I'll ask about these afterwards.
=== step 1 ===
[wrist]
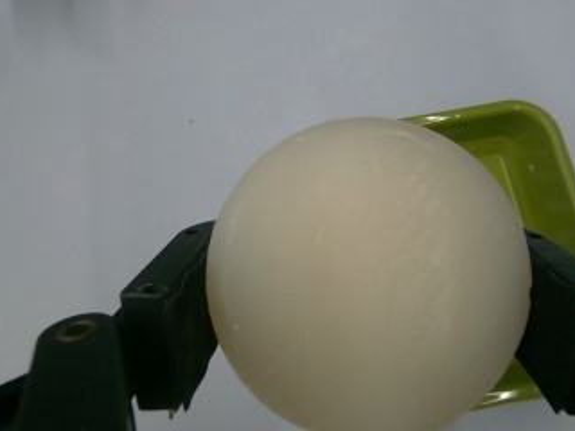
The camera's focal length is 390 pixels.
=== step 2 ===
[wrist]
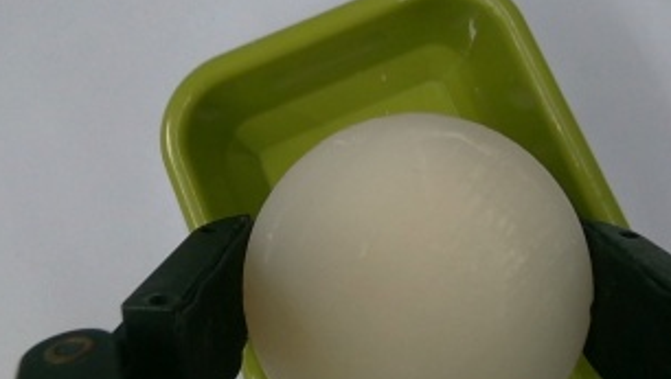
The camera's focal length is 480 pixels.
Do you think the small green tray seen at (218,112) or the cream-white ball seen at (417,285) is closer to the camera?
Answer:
cream-white ball
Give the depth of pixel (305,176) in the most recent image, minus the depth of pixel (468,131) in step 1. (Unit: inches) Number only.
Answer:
-4.3
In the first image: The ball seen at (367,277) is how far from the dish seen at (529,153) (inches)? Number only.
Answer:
6.3
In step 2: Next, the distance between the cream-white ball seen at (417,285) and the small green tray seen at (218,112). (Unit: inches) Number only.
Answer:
3.0
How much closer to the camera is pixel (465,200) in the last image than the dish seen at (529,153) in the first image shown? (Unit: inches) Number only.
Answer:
4.5
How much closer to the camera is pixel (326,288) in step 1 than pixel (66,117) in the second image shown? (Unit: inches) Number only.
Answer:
3.5
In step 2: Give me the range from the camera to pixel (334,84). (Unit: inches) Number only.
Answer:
5.2
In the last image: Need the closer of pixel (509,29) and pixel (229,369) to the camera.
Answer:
pixel (229,369)
